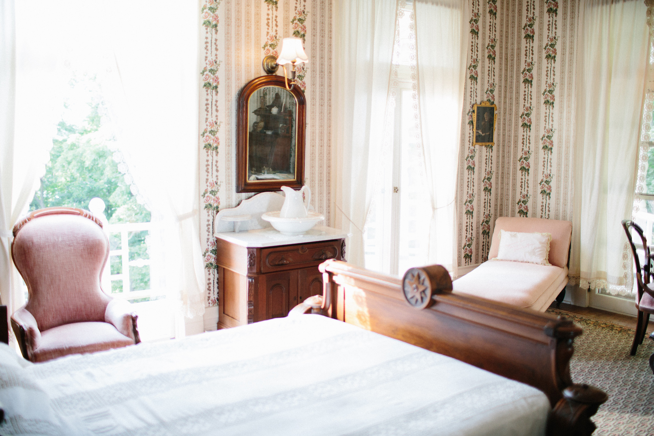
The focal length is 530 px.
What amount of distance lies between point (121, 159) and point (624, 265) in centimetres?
402

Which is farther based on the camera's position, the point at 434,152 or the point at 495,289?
the point at 434,152

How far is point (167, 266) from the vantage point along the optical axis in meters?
3.49

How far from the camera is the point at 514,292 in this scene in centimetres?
373

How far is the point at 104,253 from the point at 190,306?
715 mm

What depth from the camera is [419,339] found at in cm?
219

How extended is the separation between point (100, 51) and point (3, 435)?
248 cm

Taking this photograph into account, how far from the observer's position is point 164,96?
3314mm

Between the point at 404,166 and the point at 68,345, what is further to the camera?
the point at 404,166

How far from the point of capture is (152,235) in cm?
363

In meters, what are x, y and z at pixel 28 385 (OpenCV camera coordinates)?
(-0.85, 0.48, 1.51)

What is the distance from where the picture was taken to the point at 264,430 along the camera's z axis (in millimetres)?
1423

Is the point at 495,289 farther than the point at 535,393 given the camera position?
Yes

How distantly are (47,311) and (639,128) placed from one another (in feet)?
14.7

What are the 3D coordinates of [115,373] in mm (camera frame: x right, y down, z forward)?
(-722, 533, 1816)

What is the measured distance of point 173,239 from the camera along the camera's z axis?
3434 mm

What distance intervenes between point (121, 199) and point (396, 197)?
2244 mm

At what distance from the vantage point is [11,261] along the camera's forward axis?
2889 mm

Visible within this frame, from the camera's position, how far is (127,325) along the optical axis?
2.79 metres

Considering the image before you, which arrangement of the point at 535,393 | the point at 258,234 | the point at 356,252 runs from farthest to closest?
the point at 356,252 → the point at 258,234 → the point at 535,393

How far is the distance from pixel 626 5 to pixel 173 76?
368 centimetres

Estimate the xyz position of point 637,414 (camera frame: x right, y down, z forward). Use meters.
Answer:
(1.66, 1.05, 2.83)

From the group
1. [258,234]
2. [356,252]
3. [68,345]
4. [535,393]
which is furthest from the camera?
[356,252]
